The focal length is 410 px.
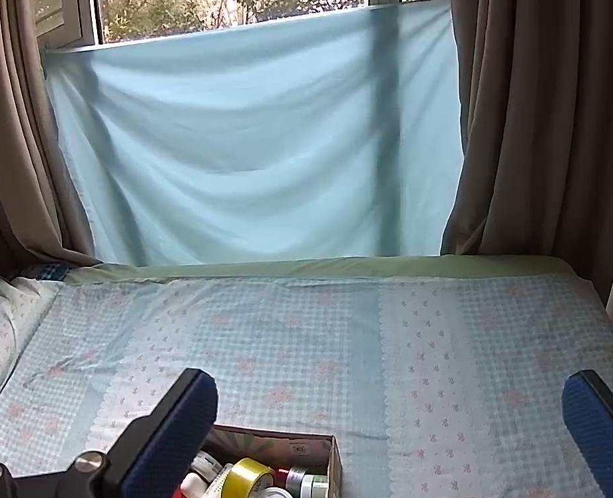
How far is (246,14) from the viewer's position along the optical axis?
98.6cm

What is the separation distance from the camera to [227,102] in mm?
1080

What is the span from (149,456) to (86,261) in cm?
137.1

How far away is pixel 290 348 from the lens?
2.716ft

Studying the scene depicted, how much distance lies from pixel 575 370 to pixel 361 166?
772mm

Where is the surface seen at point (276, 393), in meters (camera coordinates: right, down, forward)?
(-0.063, 0.270, 0.737)

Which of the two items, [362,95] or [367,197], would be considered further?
[367,197]

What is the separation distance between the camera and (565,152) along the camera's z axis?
0.799 meters

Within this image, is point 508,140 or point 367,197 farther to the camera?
point 367,197

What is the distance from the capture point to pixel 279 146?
3.717 ft

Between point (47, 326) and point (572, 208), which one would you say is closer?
point (572, 208)

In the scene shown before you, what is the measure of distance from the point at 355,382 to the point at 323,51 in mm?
801

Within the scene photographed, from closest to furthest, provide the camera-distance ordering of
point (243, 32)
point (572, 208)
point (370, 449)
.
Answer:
point (370, 449), point (572, 208), point (243, 32)

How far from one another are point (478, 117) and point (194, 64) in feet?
2.515

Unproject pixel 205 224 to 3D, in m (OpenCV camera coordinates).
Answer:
(-0.330, -0.081, 1.305)

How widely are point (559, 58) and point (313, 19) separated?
1.989 feet

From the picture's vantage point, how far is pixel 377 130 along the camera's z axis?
1.071 m

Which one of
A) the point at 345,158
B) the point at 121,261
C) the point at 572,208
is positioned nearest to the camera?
the point at 572,208

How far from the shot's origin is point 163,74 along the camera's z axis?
1.058m

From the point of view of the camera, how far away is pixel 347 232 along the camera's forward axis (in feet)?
4.108

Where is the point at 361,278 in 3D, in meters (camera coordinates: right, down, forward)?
(0.131, 0.070, 0.964)

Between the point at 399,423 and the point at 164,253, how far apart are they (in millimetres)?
1048

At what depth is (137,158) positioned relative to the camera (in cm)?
121.4
